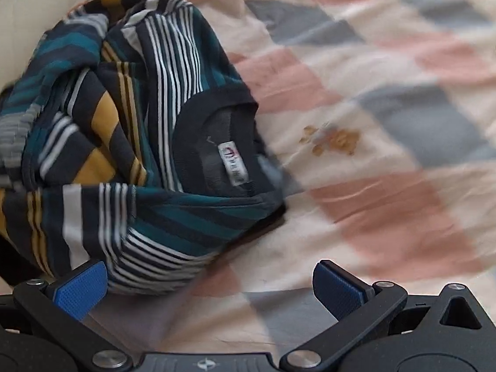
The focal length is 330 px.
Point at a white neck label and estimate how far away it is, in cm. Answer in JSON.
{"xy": [231, 164], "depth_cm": 34.9}
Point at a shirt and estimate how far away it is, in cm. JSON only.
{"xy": [122, 137], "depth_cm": 31.0}
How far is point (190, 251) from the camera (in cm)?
29.1
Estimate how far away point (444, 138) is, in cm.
31.0
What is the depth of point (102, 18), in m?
0.418
